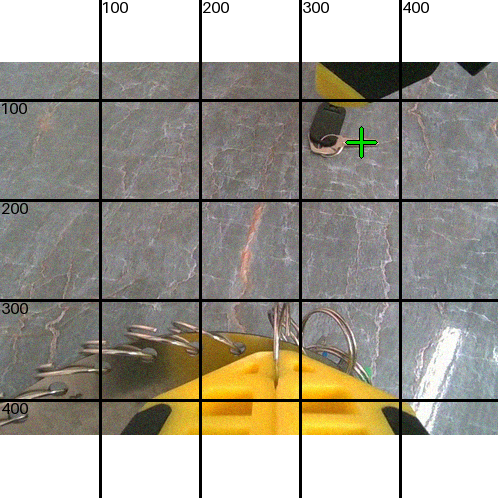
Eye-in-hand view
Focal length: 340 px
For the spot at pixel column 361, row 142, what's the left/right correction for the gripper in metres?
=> 0.063 metres to the right
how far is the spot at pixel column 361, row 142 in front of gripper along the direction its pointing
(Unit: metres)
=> 0.191 metres
